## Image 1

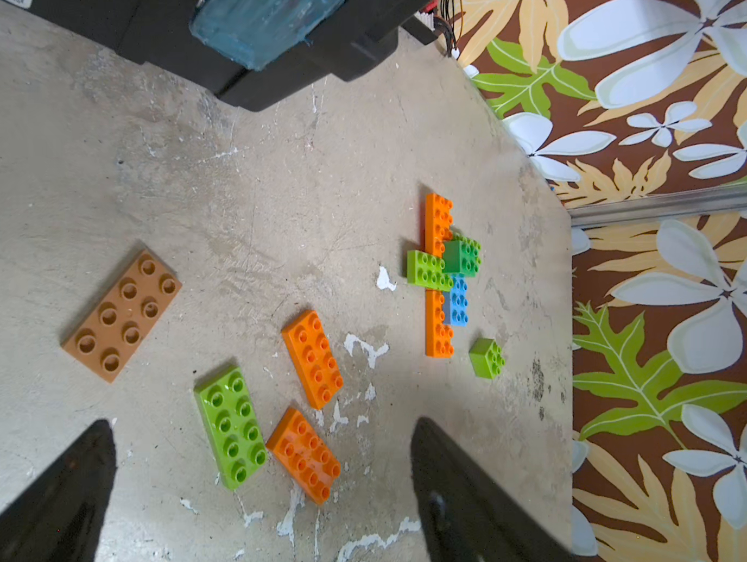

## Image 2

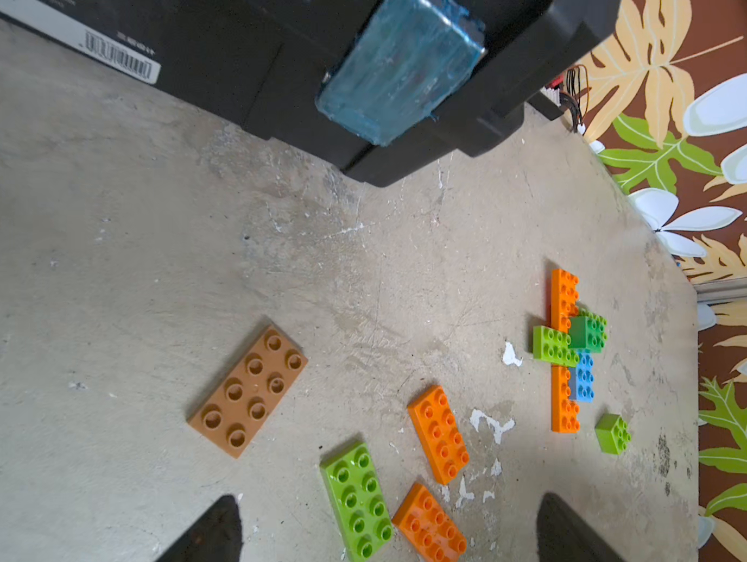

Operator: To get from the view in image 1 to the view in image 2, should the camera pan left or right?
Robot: left
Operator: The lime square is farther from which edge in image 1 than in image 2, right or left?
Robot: right
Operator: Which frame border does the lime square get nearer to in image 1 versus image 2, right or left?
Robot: left
